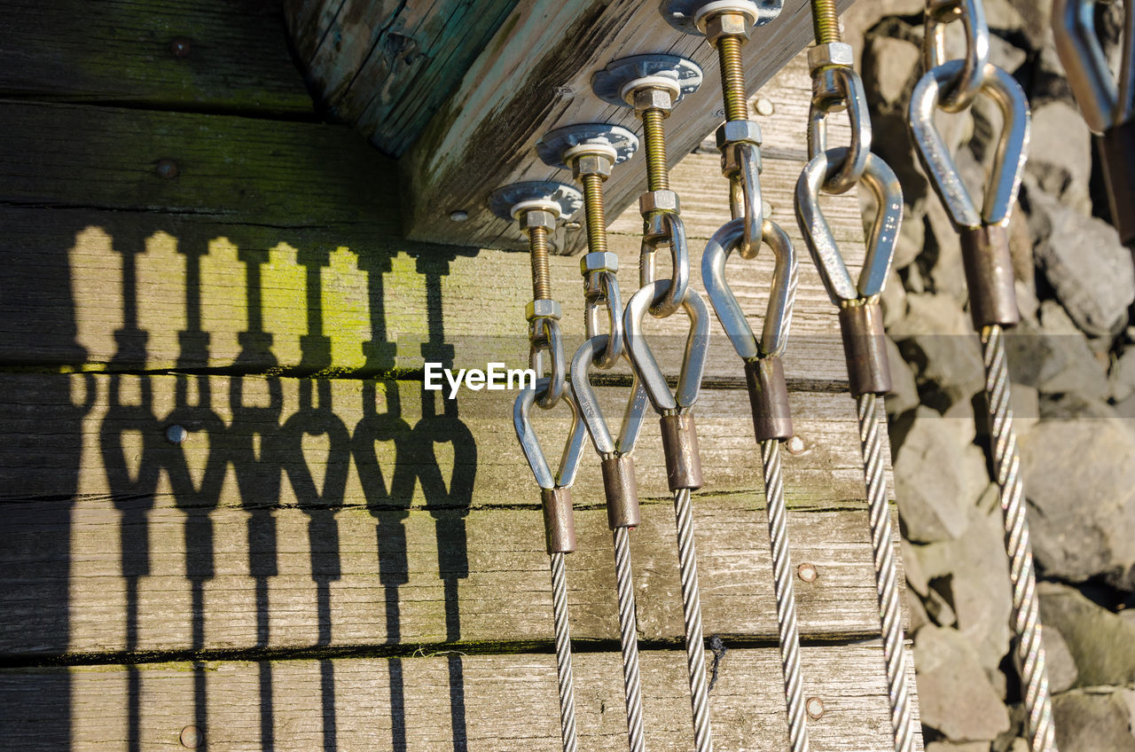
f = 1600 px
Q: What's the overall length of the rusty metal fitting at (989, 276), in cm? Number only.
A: 3.6
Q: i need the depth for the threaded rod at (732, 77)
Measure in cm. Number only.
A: 68.4
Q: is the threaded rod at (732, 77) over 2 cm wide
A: No.
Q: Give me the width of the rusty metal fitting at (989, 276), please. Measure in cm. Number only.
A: 1.7
